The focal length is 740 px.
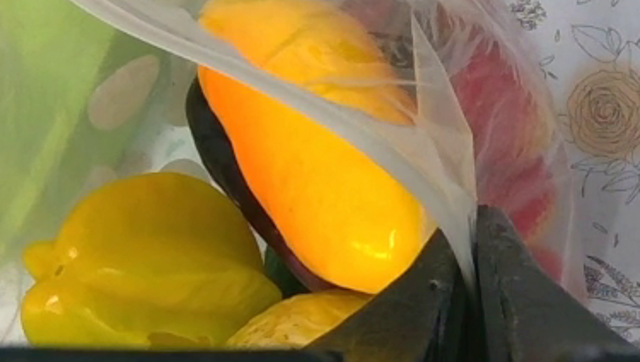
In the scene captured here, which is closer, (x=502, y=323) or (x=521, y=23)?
(x=502, y=323)

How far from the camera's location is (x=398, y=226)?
0.622ft

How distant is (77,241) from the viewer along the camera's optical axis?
22.4 centimetres

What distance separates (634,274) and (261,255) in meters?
0.170

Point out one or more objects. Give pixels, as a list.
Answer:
- bag (5, 57)

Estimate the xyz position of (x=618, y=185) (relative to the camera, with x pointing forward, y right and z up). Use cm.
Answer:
(31.9, 13.5, -0.3)

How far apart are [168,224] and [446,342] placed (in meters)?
0.166

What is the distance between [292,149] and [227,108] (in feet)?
0.113

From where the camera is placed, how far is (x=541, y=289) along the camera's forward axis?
96mm

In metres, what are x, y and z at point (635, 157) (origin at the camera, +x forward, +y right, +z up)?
(0.317, 0.143, 0.010)

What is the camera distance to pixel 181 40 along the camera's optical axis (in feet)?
0.463

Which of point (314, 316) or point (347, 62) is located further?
point (314, 316)

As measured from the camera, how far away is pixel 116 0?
0.145 meters

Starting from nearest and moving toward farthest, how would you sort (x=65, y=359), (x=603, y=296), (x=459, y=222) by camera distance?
(x=65, y=359) < (x=459, y=222) < (x=603, y=296)

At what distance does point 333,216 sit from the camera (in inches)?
7.97

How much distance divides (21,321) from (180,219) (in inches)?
1.93

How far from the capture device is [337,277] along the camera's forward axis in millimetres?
209

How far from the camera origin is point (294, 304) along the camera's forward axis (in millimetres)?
221
